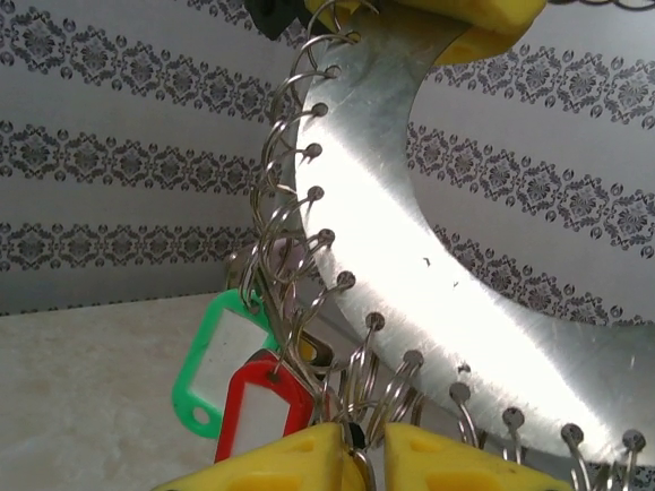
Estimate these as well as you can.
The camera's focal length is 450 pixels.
In the image, the sideways direction away from the red-tagged key at <267, 401> for the gripper is right.
From the camera's view, the hand is located, with respect to the red tag at <263, 372>, on the right.
To align with the gripper, the green tag at <232, 333> must be shifted in the image frame to the right.
